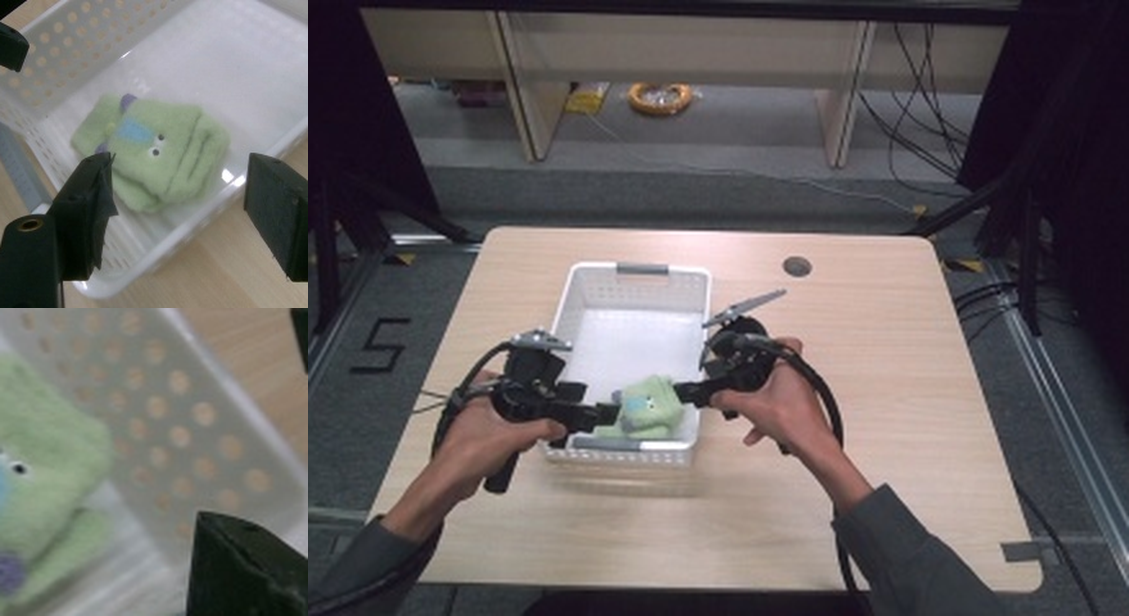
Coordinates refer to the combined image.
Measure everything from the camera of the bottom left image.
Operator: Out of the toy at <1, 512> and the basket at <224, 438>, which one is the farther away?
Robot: the basket
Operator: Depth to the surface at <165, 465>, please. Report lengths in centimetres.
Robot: 22.8 centimetres
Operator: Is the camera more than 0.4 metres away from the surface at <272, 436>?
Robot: nope
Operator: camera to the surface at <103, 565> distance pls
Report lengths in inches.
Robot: 9.3 inches
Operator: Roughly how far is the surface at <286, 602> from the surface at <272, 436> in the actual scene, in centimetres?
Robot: 12.3 centimetres
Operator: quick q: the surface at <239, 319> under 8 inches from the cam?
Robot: nope
